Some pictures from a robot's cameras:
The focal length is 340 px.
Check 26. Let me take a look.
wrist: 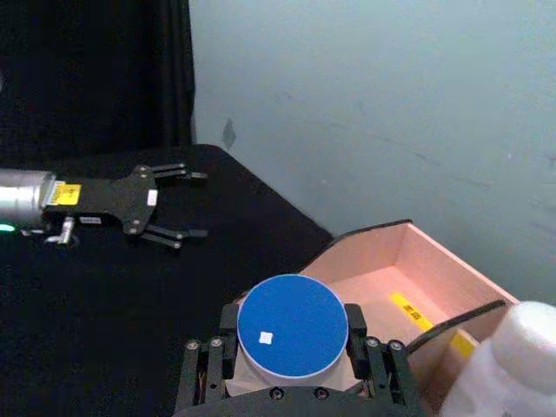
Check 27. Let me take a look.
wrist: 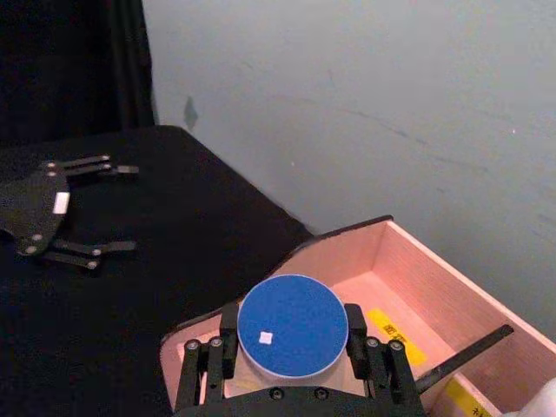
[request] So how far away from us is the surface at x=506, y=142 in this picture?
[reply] ~25.0 centimetres.
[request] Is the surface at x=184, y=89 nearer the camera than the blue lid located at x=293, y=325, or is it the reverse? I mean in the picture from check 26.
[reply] The blue lid located at x=293, y=325.
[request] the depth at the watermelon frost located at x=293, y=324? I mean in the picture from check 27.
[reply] ~14.2 centimetres.
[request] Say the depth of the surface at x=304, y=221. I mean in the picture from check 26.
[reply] ~58.5 centimetres.
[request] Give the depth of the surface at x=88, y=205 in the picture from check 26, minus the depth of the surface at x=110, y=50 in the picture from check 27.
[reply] -43.5 centimetres.
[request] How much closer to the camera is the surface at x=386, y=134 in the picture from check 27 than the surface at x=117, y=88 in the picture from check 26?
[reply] 49.8 centimetres.
